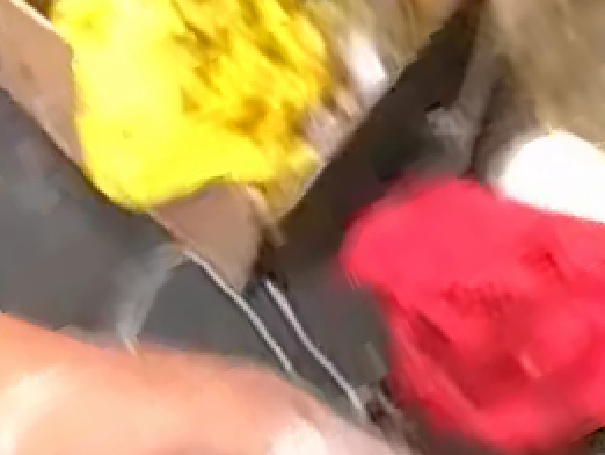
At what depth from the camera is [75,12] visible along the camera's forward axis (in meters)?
1.288

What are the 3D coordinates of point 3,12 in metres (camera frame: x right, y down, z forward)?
(-0.288, -0.207, 1.336)

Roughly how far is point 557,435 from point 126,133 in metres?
0.727

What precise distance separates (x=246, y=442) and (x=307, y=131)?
39.09 inches

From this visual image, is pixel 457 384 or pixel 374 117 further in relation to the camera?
pixel 374 117

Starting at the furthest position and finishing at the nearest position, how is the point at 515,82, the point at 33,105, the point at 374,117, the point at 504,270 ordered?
the point at 33,105, the point at 374,117, the point at 515,82, the point at 504,270

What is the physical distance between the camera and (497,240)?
608 millimetres

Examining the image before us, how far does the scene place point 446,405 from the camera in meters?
0.619

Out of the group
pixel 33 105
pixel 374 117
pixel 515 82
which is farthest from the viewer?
pixel 33 105

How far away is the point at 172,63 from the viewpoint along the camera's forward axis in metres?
1.266

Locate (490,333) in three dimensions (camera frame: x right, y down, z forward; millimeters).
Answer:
(84, 47, 611)

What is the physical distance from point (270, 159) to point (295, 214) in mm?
59

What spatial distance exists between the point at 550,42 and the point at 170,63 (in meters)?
0.609

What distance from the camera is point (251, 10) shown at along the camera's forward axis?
4.451 feet

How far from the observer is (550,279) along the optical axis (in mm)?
611

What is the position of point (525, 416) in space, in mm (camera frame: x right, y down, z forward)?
(101, 86, 621)

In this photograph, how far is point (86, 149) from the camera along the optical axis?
1294 millimetres

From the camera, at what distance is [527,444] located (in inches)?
24.70

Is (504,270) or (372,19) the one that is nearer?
(504,270)

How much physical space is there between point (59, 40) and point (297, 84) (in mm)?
228

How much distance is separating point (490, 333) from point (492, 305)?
0.50 inches

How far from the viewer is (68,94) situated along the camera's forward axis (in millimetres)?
1346

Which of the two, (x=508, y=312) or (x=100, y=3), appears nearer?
(x=508, y=312)
